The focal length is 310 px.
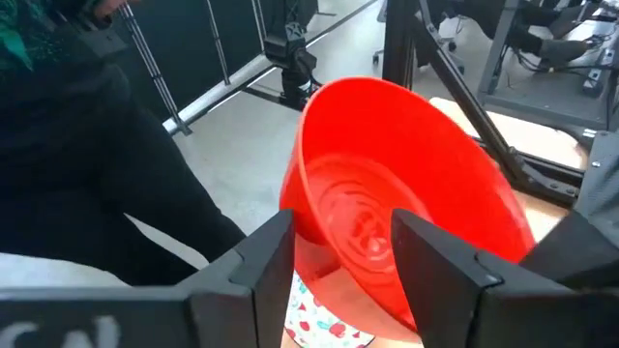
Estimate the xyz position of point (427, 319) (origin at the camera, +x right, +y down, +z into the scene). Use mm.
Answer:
(31, 37, 79)

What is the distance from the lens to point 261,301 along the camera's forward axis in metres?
0.067

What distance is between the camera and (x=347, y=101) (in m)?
0.164

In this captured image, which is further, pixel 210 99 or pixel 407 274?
pixel 210 99

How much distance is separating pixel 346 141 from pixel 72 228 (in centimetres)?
69.6

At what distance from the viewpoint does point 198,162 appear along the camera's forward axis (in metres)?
2.037

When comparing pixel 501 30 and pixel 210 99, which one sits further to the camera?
pixel 210 99

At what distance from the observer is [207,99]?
102.60 inches

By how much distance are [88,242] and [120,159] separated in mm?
216

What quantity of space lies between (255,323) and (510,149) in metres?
0.547

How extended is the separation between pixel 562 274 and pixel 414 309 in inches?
3.58

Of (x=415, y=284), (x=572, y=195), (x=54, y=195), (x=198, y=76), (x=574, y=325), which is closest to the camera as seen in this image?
(x=574, y=325)

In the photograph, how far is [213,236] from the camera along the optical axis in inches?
34.27

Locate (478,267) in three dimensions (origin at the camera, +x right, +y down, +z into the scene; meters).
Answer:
(0.035, 0.019, 0.065)

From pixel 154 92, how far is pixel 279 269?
98.93 inches

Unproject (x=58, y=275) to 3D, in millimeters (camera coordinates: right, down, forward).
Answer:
(-1120, 453, 1407)

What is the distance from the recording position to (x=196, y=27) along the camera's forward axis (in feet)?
7.738

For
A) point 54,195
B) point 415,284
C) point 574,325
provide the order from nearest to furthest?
point 574,325 < point 415,284 < point 54,195

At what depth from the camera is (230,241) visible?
927 millimetres

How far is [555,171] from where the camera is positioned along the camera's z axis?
1.662 ft

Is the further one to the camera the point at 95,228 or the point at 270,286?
the point at 95,228

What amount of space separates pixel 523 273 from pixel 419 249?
25mm

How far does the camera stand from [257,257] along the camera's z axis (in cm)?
7.0
